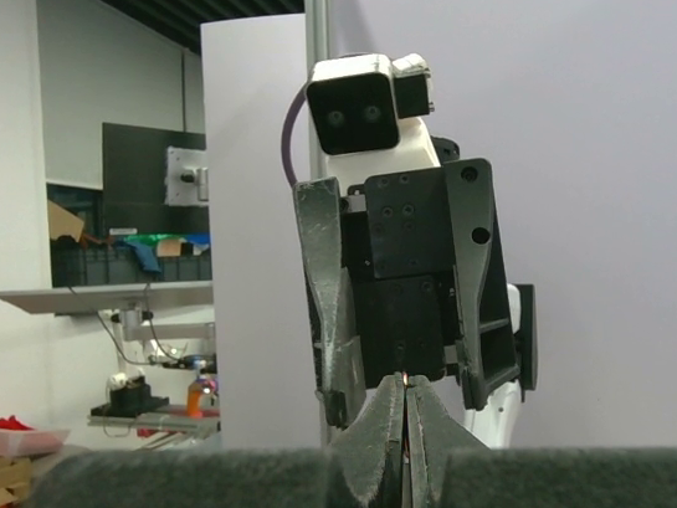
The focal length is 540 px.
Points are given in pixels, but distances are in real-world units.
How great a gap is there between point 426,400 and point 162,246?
3691 mm

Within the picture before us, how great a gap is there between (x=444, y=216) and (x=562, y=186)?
0.528 metres

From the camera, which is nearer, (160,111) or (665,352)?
(665,352)

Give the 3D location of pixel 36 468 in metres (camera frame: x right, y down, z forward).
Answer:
(-1.272, 0.917, 2.447)

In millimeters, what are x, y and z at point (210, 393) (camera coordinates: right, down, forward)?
(-360, 399, 1595)

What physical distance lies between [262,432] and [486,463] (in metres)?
1.117

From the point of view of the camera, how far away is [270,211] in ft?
3.471

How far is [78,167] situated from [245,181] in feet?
8.394

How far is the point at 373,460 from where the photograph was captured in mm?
81

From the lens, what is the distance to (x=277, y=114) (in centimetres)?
104.6

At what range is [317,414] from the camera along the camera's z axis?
101.4 cm

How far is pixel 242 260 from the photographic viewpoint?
3.597 ft

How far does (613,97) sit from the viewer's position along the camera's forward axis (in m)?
0.683

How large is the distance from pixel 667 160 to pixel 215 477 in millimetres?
772

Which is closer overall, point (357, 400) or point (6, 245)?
point (357, 400)

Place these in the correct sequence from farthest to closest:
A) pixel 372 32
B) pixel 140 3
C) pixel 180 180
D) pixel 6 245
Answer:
pixel 140 3
pixel 6 245
pixel 180 180
pixel 372 32

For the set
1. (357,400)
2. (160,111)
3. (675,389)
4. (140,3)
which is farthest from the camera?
(160,111)

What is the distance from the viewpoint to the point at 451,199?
0.242 m

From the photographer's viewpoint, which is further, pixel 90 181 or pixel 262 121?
pixel 90 181

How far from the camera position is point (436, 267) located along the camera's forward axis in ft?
0.837

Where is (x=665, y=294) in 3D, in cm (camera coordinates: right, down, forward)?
(43.1, 5.4, 65.9)

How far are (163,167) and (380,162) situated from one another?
101.5cm

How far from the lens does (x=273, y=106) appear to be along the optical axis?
1.050 meters
